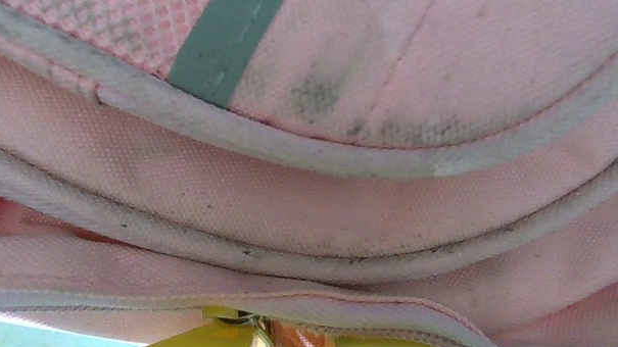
In the wrist camera image, the vertical offset of the backpack at [328, 139] from the gripper's pointing line is 5.2 centimetres up.
Aligning the TCP with the grey strip at [212, 59] requires a shift to the left.
To point right at the grey strip at [212, 59], the image-frame shift for the gripper is up.
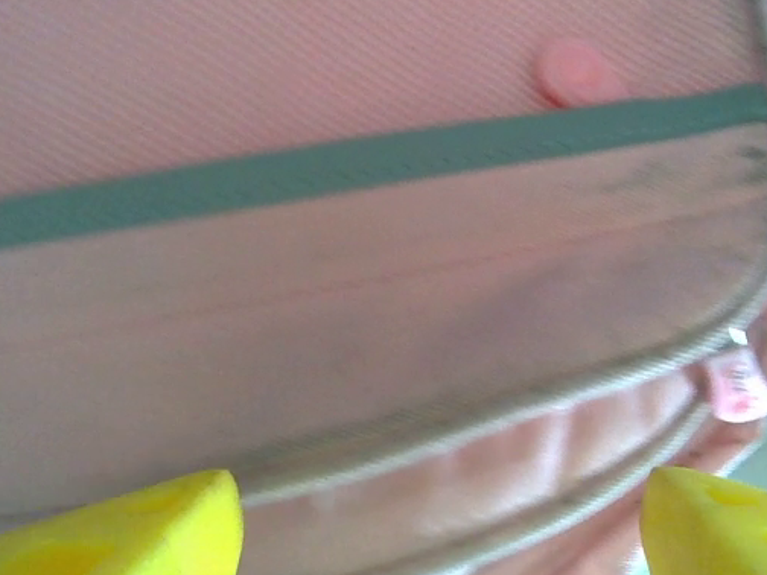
In the wrist camera image, the vertical offset of the grey strip at [259, 180] from the gripper's pointing line is 4.0 centimetres up.
Aligning the TCP with the metal zipper slider at [743, 396] requires a shift to the right.
To point right at the backpack at [394, 218], the image-frame shift for the gripper is up.
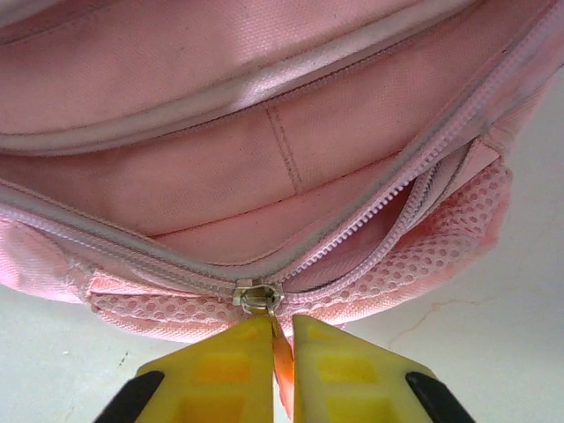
In the wrist camera image, the vertical offset of the backpack at [214, 162] from the gripper's pointing line is 3.1 centimetres up.
Aligning the TCP with the backpack at [214, 162] requires a shift to the left.
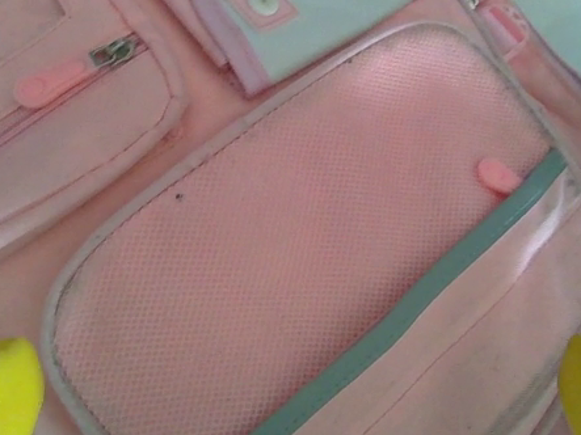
Aligning the TCP with the backpack at [251, 147] requires a shift to the left.
